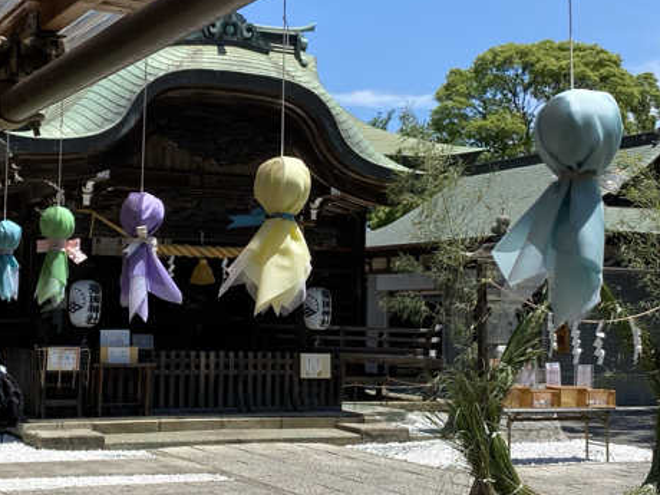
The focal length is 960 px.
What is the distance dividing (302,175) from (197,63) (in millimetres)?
10545

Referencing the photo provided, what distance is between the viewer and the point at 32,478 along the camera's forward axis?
1045cm

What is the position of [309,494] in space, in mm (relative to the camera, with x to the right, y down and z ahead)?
(-219, 2582, 10027)

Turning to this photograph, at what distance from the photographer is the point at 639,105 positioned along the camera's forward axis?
35.3 metres

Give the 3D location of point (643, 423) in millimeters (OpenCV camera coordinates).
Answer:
(6029, 3402, 18794)

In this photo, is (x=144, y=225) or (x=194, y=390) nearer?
(x=144, y=225)

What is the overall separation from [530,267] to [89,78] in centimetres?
135

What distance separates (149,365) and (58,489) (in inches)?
199

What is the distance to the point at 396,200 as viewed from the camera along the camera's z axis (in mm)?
16348

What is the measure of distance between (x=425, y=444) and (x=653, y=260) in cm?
661

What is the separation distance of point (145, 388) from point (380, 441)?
377 centimetres

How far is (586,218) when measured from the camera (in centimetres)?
281

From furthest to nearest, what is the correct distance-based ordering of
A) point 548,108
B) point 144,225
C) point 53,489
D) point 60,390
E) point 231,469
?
1. point 60,390
2. point 231,469
3. point 53,489
4. point 144,225
5. point 548,108

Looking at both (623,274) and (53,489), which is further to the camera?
(623,274)

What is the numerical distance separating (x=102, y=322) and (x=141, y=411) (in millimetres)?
2722

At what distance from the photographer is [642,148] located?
21.7 metres

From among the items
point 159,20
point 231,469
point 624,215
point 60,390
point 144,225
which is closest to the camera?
point 159,20

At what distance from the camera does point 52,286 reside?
385 inches

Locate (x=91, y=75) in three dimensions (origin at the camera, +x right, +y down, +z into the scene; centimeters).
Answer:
(-55, -40, 218)

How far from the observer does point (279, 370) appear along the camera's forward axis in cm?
1626

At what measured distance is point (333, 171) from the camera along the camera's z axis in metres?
16.0

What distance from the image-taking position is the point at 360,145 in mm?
16248

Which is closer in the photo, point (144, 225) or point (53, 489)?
point (144, 225)
